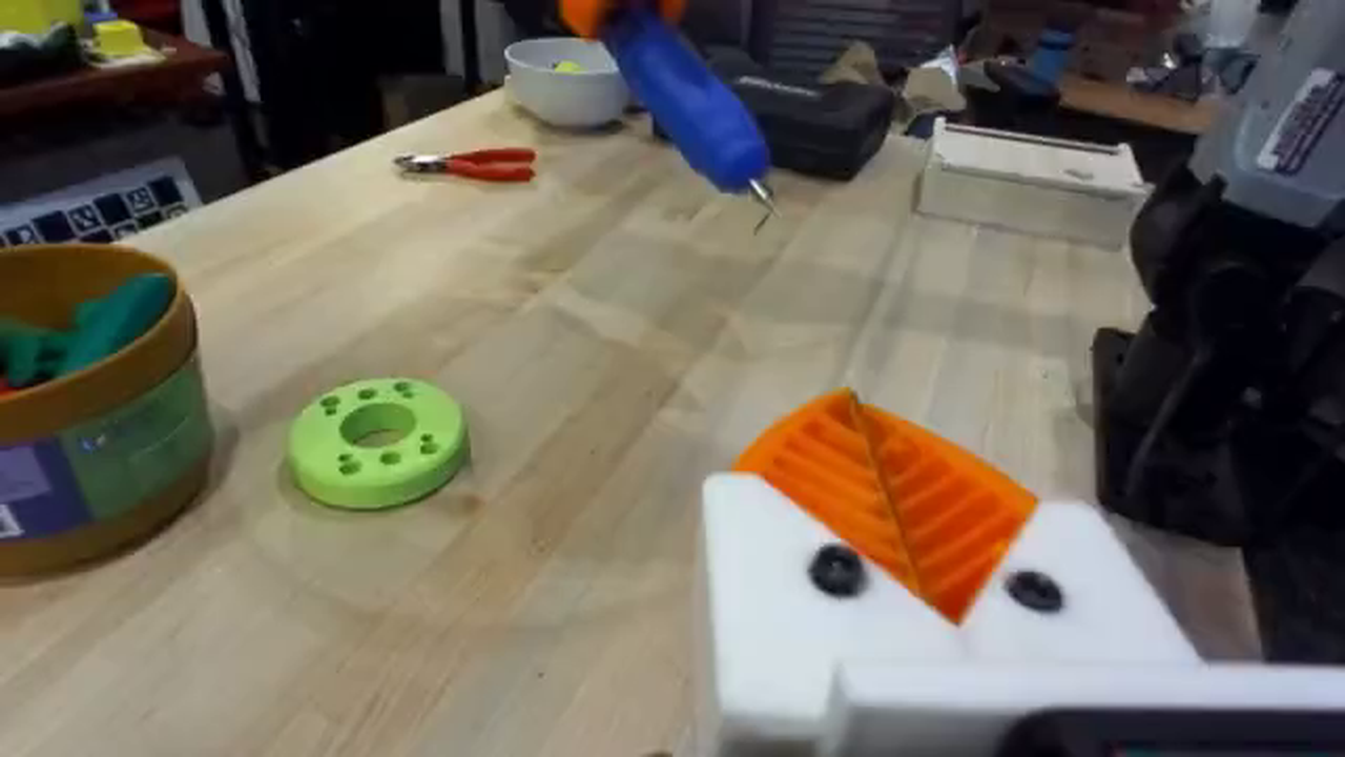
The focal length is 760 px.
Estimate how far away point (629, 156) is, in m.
0.802
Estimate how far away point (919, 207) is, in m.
0.731
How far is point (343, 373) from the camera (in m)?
0.468
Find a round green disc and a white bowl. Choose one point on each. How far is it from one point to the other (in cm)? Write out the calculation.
Round green disc: pixel (381, 432), depth ≈ 41.9 cm
White bowl: pixel (576, 101), depth ≈ 81.0 cm
Offset in the image plane ≈ 33.1 cm
Depth offset = 81.0 - 41.9 = 39.1 cm
Distance = √(offset in the image plane² + depth offset²) = √(33.1² + 39.1²) = 51.2 cm
